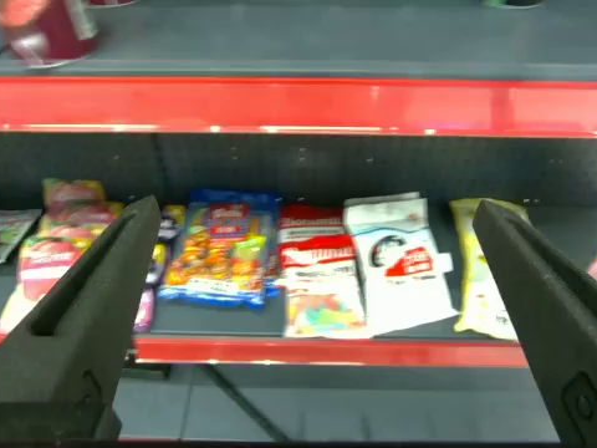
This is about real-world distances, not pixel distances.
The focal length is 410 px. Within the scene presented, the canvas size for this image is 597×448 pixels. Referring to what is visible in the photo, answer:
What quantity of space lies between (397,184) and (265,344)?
1.223ft

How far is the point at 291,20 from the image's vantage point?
36.9 cm

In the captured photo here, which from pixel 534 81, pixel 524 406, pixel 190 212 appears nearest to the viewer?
pixel 534 81

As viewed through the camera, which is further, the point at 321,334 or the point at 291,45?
the point at 321,334

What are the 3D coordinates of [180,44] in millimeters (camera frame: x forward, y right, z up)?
(331, -96, 146)

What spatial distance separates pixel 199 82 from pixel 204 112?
0.83 inches

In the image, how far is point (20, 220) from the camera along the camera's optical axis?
2.421 feet

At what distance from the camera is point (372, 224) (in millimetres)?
675

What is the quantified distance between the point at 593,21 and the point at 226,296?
52.0 centimetres

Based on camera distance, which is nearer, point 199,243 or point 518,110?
point 518,110

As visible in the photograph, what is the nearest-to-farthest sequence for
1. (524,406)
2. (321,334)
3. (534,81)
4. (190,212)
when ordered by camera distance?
1. (534,81)
2. (321,334)
3. (190,212)
4. (524,406)

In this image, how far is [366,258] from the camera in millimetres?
640

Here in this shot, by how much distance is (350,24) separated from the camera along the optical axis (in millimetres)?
363

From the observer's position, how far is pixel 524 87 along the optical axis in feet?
0.99

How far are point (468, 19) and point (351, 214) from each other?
0.35m

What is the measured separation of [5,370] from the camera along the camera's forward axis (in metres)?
0.07

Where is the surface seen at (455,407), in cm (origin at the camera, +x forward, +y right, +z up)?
(89.7, 34.6, -40.5)

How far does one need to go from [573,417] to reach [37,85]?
359mm

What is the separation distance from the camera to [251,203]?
731mm

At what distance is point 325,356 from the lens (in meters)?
0.60

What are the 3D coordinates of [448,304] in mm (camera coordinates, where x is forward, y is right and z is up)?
(618, 225, -121)

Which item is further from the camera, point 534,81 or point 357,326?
point 357,326

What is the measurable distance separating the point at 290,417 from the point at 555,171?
709mm
